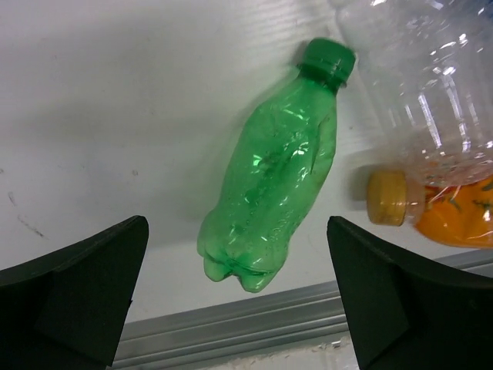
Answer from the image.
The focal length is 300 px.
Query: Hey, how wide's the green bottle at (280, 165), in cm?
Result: 5.8 cm
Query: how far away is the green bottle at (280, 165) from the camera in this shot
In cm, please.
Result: 17.7 cm
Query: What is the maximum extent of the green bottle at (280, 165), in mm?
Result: 148 mm
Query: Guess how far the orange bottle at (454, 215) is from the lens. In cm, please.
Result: 18.9 cm
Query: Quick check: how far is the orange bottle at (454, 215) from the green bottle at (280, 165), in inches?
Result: 4.6 in
